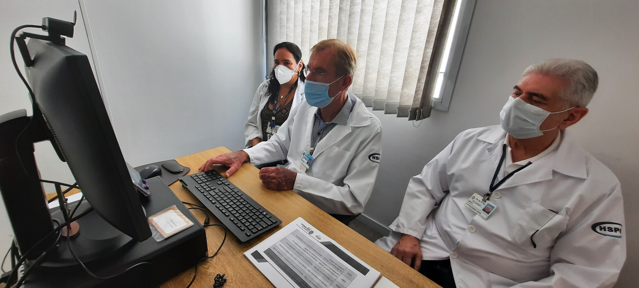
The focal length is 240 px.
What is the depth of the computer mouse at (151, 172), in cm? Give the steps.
Opposite edges: (140, 174), (160, 168)
Physical size: about 9.6 cm
Size in pixels = sqrt((160 - 140)^2 + (174 - 168)^2) = 21 px
Depth = focal length * physical size / size in pixels = 240 * 9.6 / 21 = 109.7 cm
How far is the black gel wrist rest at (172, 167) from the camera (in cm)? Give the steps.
Opposite edges: (165, 161), (181, 172)
Physical size: about 9.4 cm
Size in pixels = sqrt((181 - 165)^2 + (172 - 161)^2) = 19 px
Depth = focal length * physical size / size in pixels = 240 * 9.4 / 19 = 118.7 cm
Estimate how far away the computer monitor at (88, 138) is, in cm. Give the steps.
Opposite edges: (49, 41), (119, 230)
Physical size: about 34.6 cm
Size in pixels = sqrt((119 - 49)^2 + (230 - 41)^2) = 202 px
Depth = focal length * physical size / size in pixels = 240 * 34.6 / 202 = 41.1 cm
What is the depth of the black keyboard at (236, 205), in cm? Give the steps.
Opposite edges: (186, 175), (261, 233)
Physical size: about 36.0 cm
Size in pixels = sqrt((261 - 186)^2 + (233 - 175)^2) = 95 px
Depth = focal length * physical size / size in pixels = 240 * 36.0 / 95 = 90.9 cm
